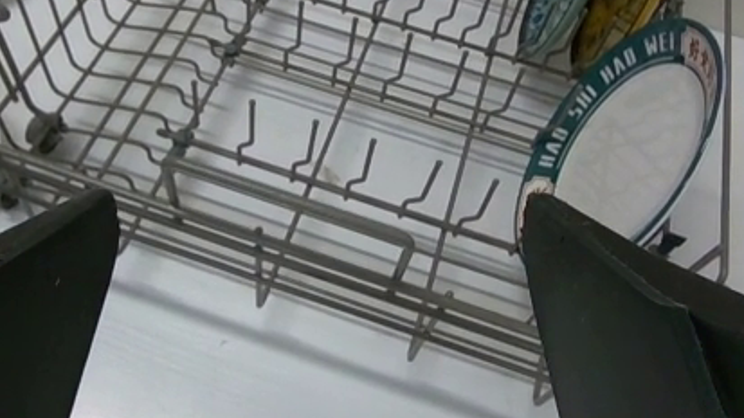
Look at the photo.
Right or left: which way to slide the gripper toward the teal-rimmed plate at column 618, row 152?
Right
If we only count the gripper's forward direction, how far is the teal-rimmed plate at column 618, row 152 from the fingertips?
0.227 meters
